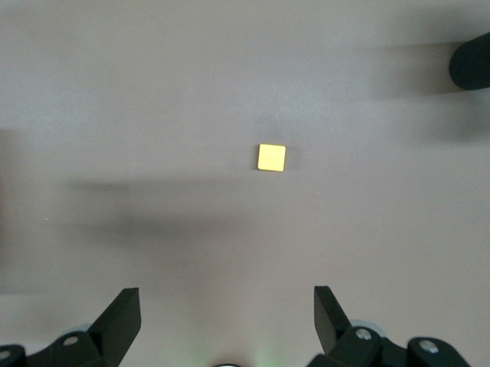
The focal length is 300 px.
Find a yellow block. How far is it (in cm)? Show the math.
Pixel: (271, 154)
Edge pixels: (259, 156), (284, 158)
Apparent span = sqrt((284 - 259)^2 + (158 - 156)^2) = 25 px
True span ≈ 5.0 cm
Distance from the camera = focal length * true span / apparent span = 300 * 5.0 / 25 = 60.0 cm
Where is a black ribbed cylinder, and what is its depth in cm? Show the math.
Pixel: (470, 60)
Edge pixels: (469, 41), (469, 89)
Apparent span = 89 - 41 = 48 px
True span ≈ 8.6 cm
Distance from the camera = focal length * true span / apparent span = 300 * 8.6 / 48 = 53.8 cm
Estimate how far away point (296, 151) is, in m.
0.631
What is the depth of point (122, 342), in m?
0.135
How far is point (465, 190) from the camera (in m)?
0.631
